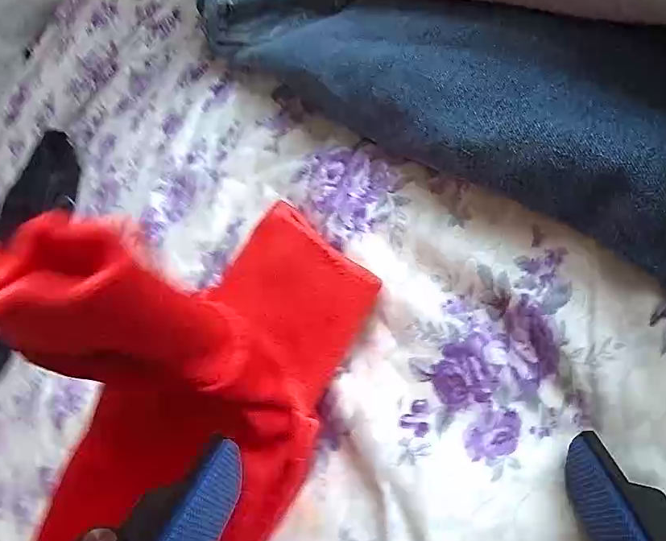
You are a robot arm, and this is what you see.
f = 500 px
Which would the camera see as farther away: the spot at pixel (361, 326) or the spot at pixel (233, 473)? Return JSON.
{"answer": "spot at pixel (361, 326)"}

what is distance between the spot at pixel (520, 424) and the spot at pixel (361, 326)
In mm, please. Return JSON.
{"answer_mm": 62}

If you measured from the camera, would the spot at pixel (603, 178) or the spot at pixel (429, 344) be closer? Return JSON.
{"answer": "spot at pixel (603, 178)"}

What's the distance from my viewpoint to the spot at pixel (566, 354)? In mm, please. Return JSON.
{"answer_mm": 111}

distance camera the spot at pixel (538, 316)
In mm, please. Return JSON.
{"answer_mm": 121}

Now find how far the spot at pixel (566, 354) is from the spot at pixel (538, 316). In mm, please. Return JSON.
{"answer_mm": 13}

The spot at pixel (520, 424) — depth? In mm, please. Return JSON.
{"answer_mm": 113}

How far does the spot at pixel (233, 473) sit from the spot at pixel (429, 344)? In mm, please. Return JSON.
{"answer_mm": 66}

